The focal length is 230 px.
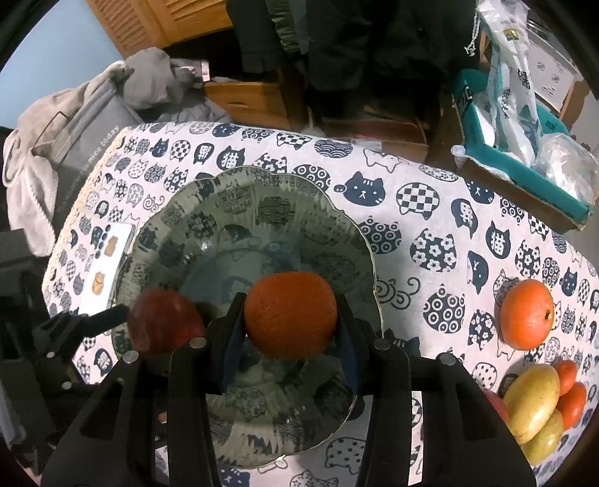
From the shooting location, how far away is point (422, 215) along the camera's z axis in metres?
0.172

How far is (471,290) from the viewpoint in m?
0.144

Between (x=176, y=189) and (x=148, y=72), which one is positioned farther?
(x=148, y=72)

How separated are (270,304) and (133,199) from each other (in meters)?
0.313

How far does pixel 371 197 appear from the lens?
0.653 ft

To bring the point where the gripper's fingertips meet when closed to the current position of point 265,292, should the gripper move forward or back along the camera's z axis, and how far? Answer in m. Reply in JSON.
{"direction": "back", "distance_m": 0.031}

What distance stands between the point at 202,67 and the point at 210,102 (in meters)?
0.149

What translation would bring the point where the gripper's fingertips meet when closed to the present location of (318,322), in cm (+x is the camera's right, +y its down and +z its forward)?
(1.1, -0.4, -3.8)

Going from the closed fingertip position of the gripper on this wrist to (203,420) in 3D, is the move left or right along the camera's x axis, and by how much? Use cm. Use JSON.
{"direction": "left", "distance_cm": 2.3}

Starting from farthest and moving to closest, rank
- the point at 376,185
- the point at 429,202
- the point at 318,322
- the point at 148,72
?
the point at 148,72
the point at 376,185
the point at 429,202
the point at 318,322

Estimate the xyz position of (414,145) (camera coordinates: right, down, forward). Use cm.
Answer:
(29.9, -23.2, 46.0)

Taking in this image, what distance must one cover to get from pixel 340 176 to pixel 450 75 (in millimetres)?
369

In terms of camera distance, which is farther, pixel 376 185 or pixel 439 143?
pixel 439 143

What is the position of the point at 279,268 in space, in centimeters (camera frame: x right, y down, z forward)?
(-0.9, 2.3, 20.5)

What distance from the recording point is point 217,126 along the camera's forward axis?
27.3 centimetres

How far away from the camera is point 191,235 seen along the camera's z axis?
24.3 centimetres

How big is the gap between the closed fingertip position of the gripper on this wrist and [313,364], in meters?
0.068

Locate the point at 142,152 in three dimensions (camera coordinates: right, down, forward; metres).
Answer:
(-0.250, -0.153, 0.313)

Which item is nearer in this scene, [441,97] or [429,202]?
[429,202]

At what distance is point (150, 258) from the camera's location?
0.743 feet

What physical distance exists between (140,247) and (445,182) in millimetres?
308

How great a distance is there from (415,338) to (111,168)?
50.3 centimetres

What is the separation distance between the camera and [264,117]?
0.688 m

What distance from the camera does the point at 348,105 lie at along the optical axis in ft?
1.865

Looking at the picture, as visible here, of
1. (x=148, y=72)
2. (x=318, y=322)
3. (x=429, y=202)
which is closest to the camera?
(x=318, y=322)

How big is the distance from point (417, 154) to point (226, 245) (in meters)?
0.495

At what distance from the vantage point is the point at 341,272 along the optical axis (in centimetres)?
18.4
